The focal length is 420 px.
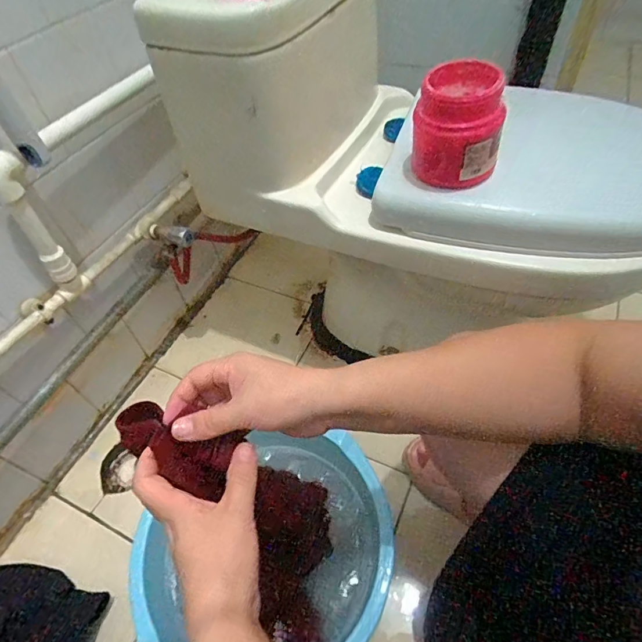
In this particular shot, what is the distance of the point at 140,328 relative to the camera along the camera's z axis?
91.9cm

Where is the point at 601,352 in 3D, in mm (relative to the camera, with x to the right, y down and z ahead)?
(216, 24, 326)

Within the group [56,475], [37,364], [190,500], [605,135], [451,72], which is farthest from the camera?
[56,475]

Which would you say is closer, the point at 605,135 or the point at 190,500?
the point at 190,500

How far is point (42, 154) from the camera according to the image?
53.3 cm

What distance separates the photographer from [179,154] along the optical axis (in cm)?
60.7

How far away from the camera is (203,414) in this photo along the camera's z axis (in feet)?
1.01

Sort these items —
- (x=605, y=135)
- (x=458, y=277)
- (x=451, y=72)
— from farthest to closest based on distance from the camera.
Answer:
(x=605, y=135), (x=458, y=277), (x=451, y=72)

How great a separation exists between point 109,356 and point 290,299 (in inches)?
16.68

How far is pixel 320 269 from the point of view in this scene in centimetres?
101.9

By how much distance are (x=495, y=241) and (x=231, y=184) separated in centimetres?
36.4

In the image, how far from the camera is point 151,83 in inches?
21.00

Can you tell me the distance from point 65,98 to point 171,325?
0.49 meters

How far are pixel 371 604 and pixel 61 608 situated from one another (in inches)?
18.32

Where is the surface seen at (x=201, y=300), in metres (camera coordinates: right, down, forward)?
(-0.294, -0.051, 1.036)

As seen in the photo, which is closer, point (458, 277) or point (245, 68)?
point (245, 68)

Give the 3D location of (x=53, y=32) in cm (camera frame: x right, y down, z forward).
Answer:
(-37.9, -40.9, 59.9)

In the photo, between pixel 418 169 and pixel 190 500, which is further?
pixel 418 169

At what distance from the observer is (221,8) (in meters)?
0.45

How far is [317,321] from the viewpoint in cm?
95.6

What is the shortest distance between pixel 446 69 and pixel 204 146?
324 mm

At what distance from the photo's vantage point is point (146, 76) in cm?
52.7

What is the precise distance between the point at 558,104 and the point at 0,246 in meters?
0.82
